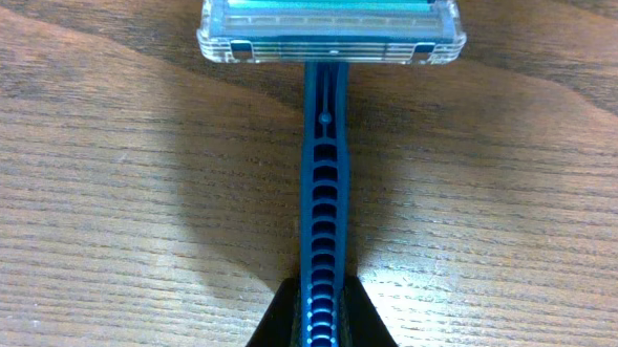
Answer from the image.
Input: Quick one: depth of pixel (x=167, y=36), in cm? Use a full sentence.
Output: Pixel (x=167, y=36) lies at roughly 7.5 centimetres from the camera.
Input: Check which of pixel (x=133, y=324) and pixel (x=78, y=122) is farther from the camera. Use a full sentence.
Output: Of the pair pixel (x=133, y=324) and pixel (x=78, y=122), the one farther out is pixel (x=133, y=324).
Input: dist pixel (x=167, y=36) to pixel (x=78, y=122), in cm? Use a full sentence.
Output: In the real scene, pixel (x=167, y=36) and pixel (x=78, y=122) are separated by 3.1 centimetres, point to point.
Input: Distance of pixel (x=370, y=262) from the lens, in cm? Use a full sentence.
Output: From the viewpoint of this photo, pixel (x=370, y=262) is 9.3 centimetres away.
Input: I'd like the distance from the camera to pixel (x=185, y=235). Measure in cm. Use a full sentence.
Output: Looking through the camera, pixel (x=185, y=235) is about 9.2 centimetres away.
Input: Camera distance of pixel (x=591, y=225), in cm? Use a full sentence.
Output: In this image, the depth of pixel (x=591, y=225) is roughly 8.7 centimetres.
